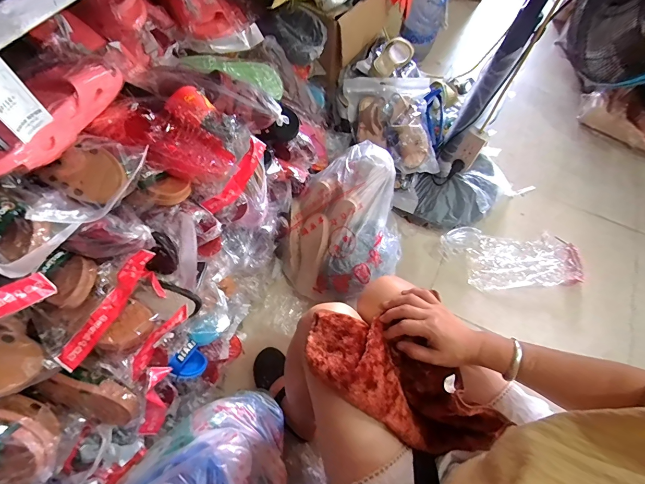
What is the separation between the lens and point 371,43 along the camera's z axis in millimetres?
1136

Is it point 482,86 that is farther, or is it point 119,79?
point 482,86

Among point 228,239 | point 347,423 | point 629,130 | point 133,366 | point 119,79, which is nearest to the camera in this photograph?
point 347,423

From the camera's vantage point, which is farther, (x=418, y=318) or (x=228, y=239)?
(x=228, y=239)

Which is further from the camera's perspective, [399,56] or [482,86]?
[399,56]

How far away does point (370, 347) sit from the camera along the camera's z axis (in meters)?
0.466

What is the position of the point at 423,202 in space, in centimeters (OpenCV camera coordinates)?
(33.8, -13.2, 109.6)

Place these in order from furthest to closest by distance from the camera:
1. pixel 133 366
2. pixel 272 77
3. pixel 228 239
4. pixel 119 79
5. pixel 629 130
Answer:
pixel 629 130 > pixel 272 77 > pixel 228 239 > pixel 119 79 > pixel 133 366

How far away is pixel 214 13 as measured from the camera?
805 millimetres

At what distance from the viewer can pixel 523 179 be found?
1260 mm

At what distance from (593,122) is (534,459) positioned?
5.504ft

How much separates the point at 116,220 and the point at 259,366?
54.5 centimetres

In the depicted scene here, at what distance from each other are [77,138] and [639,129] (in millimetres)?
1928

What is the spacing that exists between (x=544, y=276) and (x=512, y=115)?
622mm

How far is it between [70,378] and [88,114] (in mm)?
421

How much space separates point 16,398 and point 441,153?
115.7 centimetres

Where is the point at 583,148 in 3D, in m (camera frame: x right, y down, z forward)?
(1.109, -0.396, 1.394)

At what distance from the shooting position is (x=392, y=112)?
1041 mm

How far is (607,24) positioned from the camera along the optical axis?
0.656 meters

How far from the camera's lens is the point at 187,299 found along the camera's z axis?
64.1cm

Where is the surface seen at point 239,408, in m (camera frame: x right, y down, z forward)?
(-0.176, 0.352, 0.695)

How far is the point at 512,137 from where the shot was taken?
128.0cm

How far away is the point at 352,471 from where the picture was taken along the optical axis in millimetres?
437
